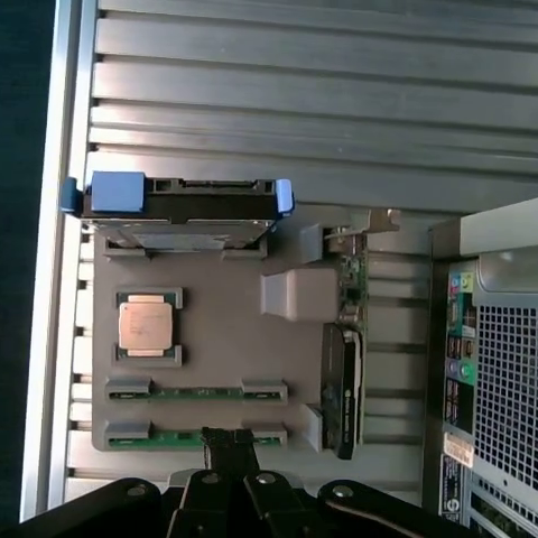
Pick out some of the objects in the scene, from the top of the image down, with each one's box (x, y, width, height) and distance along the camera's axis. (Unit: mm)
gray plastic tray: [92, 207, 259, 242], 372 mm
CPU processor: [114, 288, 69, 80], 357 mm
green RAM module: [109, 387, 172, 13], 361 mm
green RAM module: [108, 430, 173, 19], 353 mm

